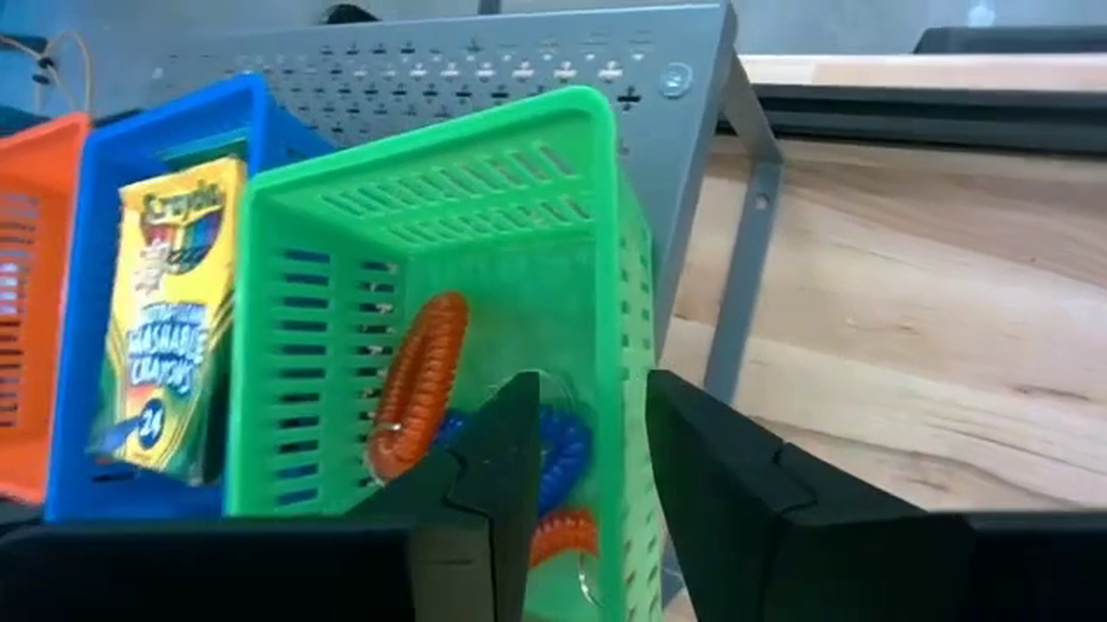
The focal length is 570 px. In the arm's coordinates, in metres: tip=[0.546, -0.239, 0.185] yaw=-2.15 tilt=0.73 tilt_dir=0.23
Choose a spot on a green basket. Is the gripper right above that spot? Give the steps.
Green basket: pixel (433, 260)
Spot straight below the gripper: (604, 404)
Offset right in the picture ≈ -0.081 m
Offset up in the picture ≈ 0.044 m
Picture right, in the arm's axes = (cos(yaw), sin(yaw)) = (cos(-2.15), sin(-2.15)) = (-0.547, -0.837)
Picture up, in the arm's axes = (-sin(yaw), cos(yaw)) = (0.837, -0.547)
Move = offset right × picture right + offset up × picture up = -0.081 × (-0.547, -0.837) + 0.044 × (0.837, -0.547) = (0.081, 0.044) m
Target = tip + move = (0.546, -0.239) + (0.081, 0.044) = (0.627, -0.195) m
Length of the move = √(0.081² + 0.044²) = 0.092 m
Lined up (within 0.02 m)? 0.092 ≥ 0.02, so no
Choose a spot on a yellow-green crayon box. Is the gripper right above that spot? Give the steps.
Yellow-green crayon box: pixel (170, 311)
Spot straight below the gripper: (604, 404)
Offset right in the picture ≈ -0.146 m
Offset up in the picture ≈ 0.025 m
Picture right, in the arm's axes = (cos(yaw), sin(yaw)) = (cos(-2.15), sin(-2.15)) = (-0.547, -0.837)
Picture up, in the arm's axes = (-sin(yaw), cos(yaw)) = (0.837, -0.547)
Move = offset right × picture right + offset up × picture up = -0.146 × (-0.547, -0.837) + 0.025 × (0.837, -0.547) = (0.101, 0.109) m
Target = tip + move = (0.546, -0.239) + (0.101, 0.109) = (0.647, -0.130) m
Length of the move = √(0.101² + 0.109²) = 0.149 m
Lined up (within 0.02 m)? 0.149 ≥ 0.02, so no
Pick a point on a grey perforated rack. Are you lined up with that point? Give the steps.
Grey perforated rack: pixel (518, 69)
Spot straight below the gripper: (604, 404)
Offset right in the picture ≈ -0.054 m
Offset up in the picture ≈ 0.106 m
Picture right, in the arm's axes = (cos(yaw), sin(yaw)) = (cos(-2.15), sin(-2.15)) = (-0.547, -0.837)
Picture up, in the arm's axes = (-sin(yaw), cos(yaw)) = (0.837, -0.547)
Move = offset right × picture right + offset up × picture up = -0.054 × (-0.547, -0.837) + 0.106 × (0.837, -0.547) = (0.118, -0.013) m
Target = tip + move = (0.546, -0.239) + (0.118, -0.013) = (0.664, -0.252) m
Length of the move = √(0.118² + (-0.013)²) = 0.119 m
Lined up (within 0.02 m)? 0.119 ≥ 0.02, so no
